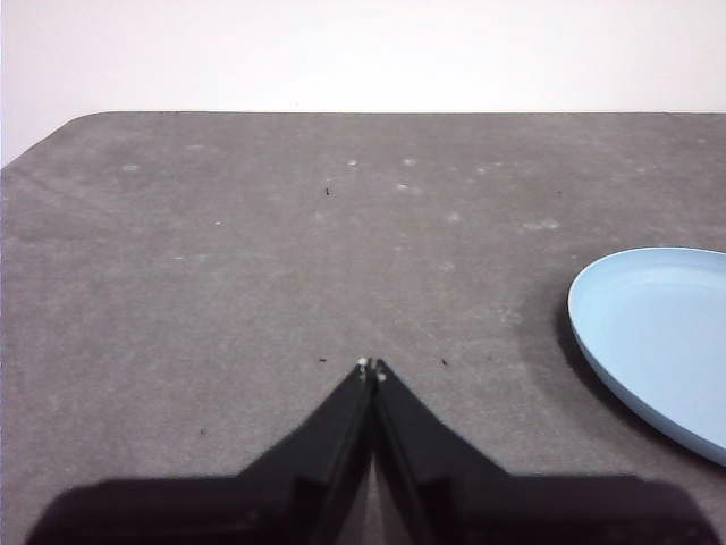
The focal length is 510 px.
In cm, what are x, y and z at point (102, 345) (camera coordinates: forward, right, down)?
(31.0, -16.1, 4.3)

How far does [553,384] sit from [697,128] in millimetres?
608

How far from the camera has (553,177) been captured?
21.99 inches

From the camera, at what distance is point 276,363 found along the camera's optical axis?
0.301 metres

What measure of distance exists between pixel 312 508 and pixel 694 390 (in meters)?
0.292

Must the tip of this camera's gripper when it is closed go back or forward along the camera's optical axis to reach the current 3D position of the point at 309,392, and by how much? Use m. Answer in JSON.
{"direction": "forward", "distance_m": 0.149}

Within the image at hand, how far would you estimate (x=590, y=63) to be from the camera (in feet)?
2.437

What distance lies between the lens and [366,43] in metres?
0.703

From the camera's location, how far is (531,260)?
0.409m

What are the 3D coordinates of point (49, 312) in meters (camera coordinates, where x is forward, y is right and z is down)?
(0.335, -0.208, 0.026)

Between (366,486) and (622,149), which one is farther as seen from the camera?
(622,149)

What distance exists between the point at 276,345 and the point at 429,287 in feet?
0.393

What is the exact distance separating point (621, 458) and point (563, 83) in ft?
2.110

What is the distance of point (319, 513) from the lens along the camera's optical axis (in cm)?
6.9

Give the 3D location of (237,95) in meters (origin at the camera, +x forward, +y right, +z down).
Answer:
(0.726, -0.188, -0.249)

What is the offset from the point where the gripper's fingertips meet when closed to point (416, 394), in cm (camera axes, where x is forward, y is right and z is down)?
(15.1, 2.5, 4.0)

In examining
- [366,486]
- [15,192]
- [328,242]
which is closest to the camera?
[366,486]

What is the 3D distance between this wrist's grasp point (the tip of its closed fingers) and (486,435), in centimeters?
15.2

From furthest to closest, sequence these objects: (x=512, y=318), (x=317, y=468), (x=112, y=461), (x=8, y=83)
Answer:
1. (x=8, y=83)
2. (x=512, y=318)
3. (x=112, y=461)
4. (x=317, y=468)

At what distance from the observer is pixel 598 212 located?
1.597ft

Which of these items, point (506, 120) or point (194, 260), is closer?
point (194, 260)

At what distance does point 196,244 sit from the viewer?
41.3 centimetres

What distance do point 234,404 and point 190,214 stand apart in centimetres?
23.9

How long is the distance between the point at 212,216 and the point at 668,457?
14.92 inches

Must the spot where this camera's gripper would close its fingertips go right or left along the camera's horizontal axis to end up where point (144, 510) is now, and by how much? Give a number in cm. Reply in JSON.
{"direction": "left", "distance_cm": 2.3}

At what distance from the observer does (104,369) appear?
293 millimetres

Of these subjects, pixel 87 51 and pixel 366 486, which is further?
pixel 87 51
